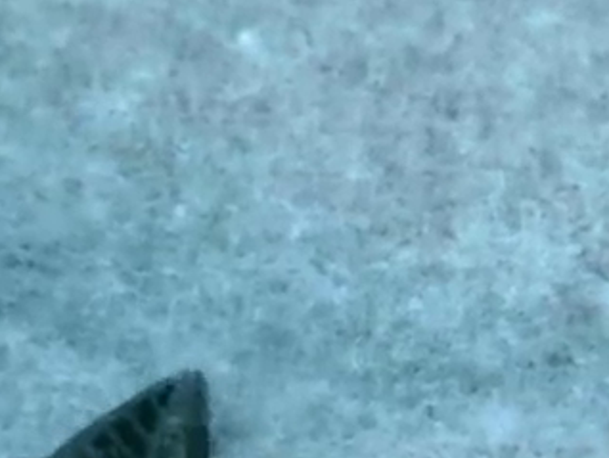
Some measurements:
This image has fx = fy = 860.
1. Please verify whether the lens is less than 6 centimetres from the spot at pixel 592,286.
A) No
B) Yes
A
2. depth from camera for the spot at pixel 73,186
A) 11.4 centimetres
B) 23.3 centimetres
C) 5.5 centimetres
A
3. Calculate the distance from the spot at pixel 282,223 to the spot at pixel 395,263. Give it in cm.
1.7 centimetres
4. In this picture, how far from the camera is the spot at pixel 493,326?
A) 12.5 centimetres
B) 23.1 centimetres
C) 42.5 centimetres
A
5. How far into the scene is the spot at pixel 395,263, counting from the camera?
A) 7.6 centimetres
B) 12.2 centimetres
B
6. What depth would a depth sensor at the camera report for the spot at pixel 248,171?
A) 5.6 centimetres
B) 8.1 centimetres
C) 3.8 centimetres
D) 11.8 centimetres
D
7. What's the camera's distance to the spot at pixel 282,223?
A) 7.8 centimetres
B) 3.3 centimetres
C) 5.1 centimetres
D) 11.9 centimetres
D
